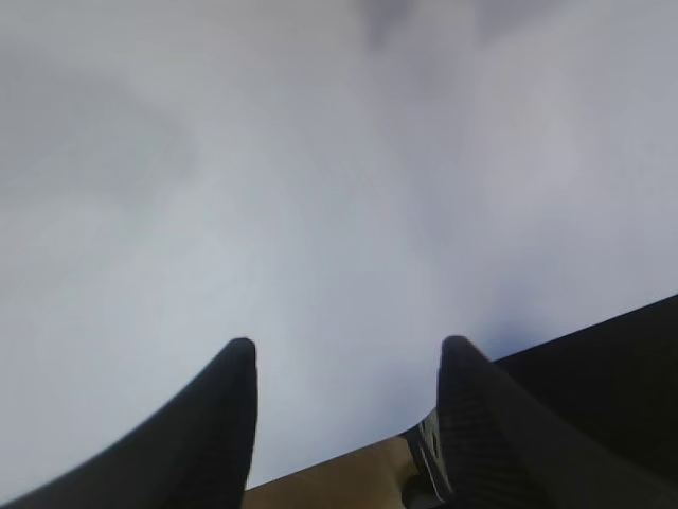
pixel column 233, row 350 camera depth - 11 cm
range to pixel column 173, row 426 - 8 cm
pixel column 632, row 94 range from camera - 26 cm
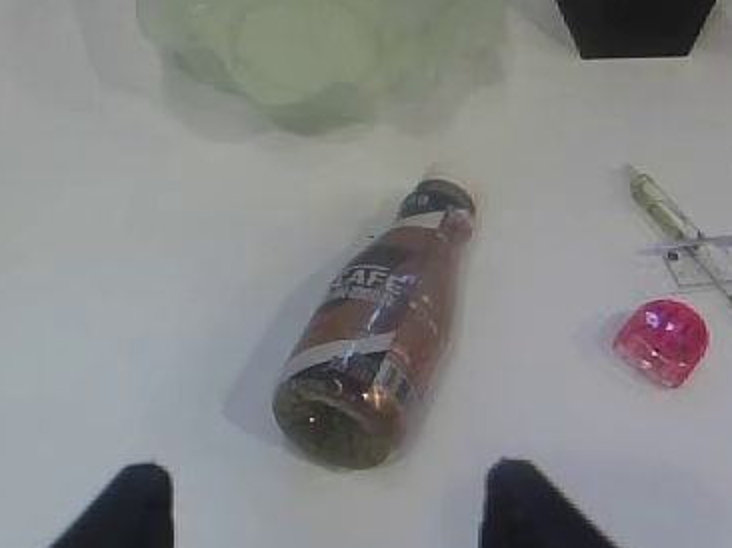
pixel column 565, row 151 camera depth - 57 cm
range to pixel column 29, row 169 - 50 cm
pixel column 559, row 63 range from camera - 61 cm
